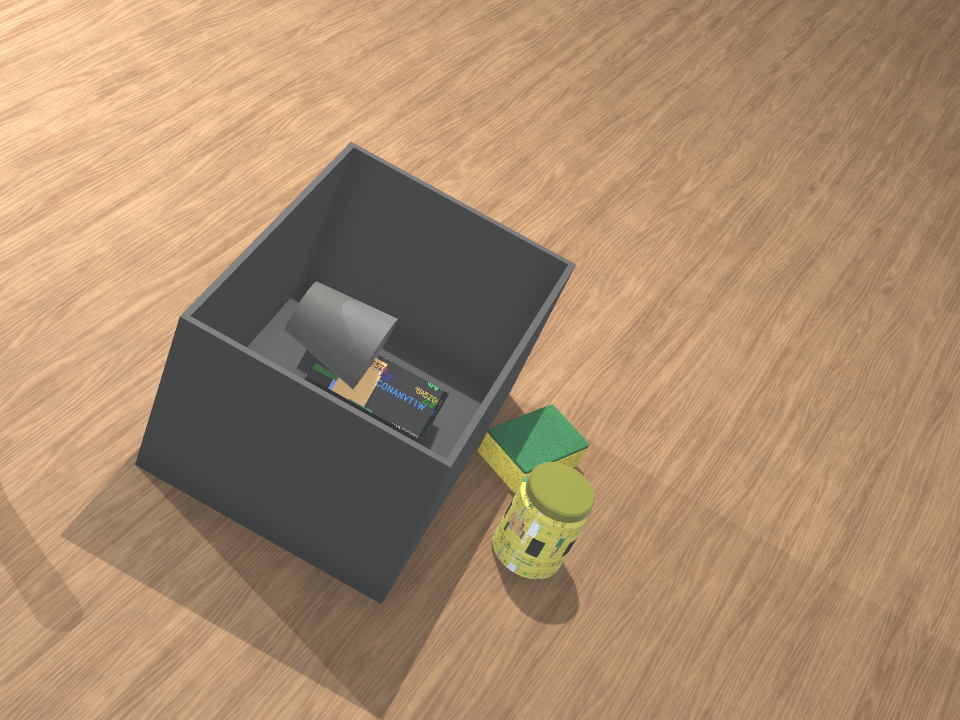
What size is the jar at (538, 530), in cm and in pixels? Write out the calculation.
True size ≈ 13.1 cm
Edges: (515, 572), (573, 468)
Size in the image = sqrt((573 - 515)^2 + (572 - 468)^2) = 119 px
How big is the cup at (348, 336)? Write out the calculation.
True size ≈ 10.0 cm
Edges: (299, 303), (376, 354)
Size in the image = sqrt((376 - 299)^2 + (354 - 303)^2) = 92 px
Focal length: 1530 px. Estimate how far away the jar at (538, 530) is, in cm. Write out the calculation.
Depth = focal length * true size / size in the image = 1530 * 13.1 / 119 = 168.4 cm
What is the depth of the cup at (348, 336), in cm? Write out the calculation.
Depth = focal length * true size / size in the image = 1530 * 10.0 / 92 = 166.3 cm
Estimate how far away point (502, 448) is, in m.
1.773
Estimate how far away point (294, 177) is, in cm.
206.7
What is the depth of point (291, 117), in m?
2.164
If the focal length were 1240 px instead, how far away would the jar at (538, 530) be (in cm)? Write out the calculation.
Depth = focal length * true size / size in the image = 1240 * 13.1 / 119 = 136.5 cm
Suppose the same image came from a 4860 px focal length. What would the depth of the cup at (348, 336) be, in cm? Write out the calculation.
Depth = focal length * true size / size in the image = 4860 * 10.0 / 92 = 528.3 cm
